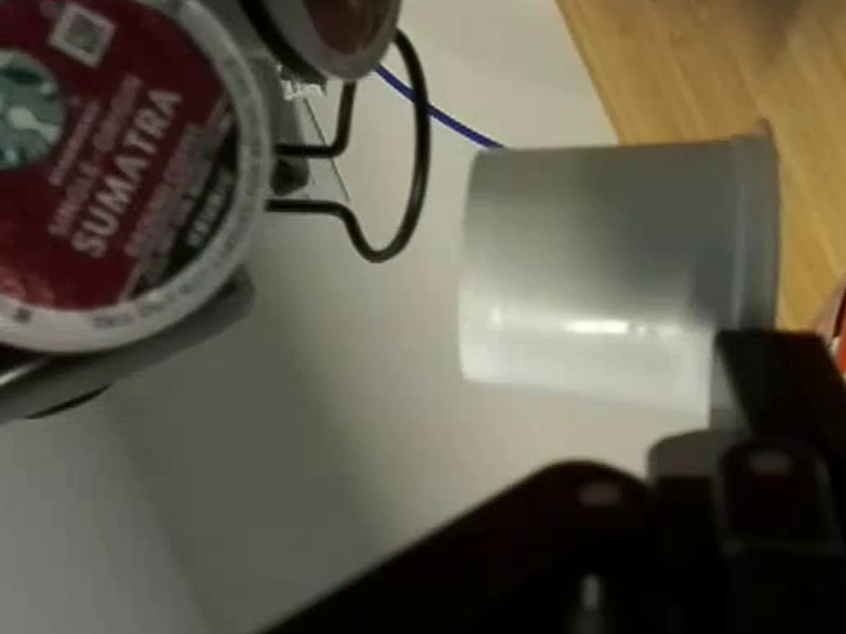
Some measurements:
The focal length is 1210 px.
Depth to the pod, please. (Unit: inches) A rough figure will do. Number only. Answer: 7
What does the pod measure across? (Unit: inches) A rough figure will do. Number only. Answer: 2
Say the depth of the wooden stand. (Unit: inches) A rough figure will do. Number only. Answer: 11
